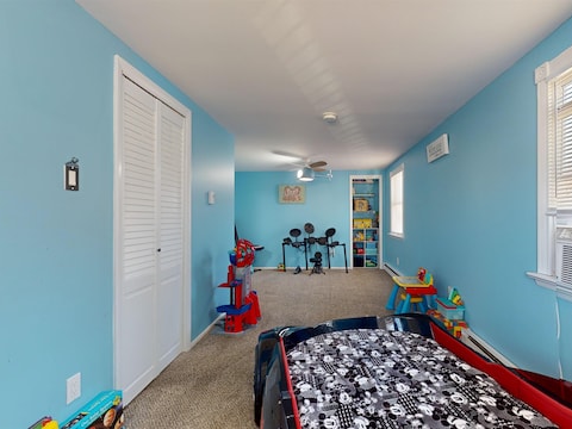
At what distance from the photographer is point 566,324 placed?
1405 millimetres

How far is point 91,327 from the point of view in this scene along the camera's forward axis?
71.0 inches

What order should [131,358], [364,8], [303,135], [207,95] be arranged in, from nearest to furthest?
[364,8] < [131,358] < [207,95] < [303,135]

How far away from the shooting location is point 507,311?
1.94m

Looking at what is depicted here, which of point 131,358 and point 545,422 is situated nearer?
point 545,422

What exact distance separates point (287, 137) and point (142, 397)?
10.7ft

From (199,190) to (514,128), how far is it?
2912 millimetres

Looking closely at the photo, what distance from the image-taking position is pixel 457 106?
267 cm

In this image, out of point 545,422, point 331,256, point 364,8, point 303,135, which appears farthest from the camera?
point 331,256

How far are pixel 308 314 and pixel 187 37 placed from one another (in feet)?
10.4

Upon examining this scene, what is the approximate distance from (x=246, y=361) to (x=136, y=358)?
86cm

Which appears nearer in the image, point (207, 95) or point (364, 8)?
point (364, 8)

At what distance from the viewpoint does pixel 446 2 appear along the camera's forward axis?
1.36m

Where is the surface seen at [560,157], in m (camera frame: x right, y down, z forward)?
(1.69, -0.35, 1.46)

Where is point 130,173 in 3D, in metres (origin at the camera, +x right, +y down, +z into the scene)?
(-1.07, -0.29, 2.11)

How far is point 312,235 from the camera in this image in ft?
22.4

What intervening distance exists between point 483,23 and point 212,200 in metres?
2.86

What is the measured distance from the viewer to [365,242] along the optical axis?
6.87 meters

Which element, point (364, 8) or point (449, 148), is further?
point (449, 148)

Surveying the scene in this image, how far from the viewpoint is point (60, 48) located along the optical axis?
1.62m

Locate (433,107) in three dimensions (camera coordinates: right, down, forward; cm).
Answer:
(159, -114, 273)

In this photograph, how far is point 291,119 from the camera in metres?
3.27

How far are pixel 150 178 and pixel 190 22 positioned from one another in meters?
1.16
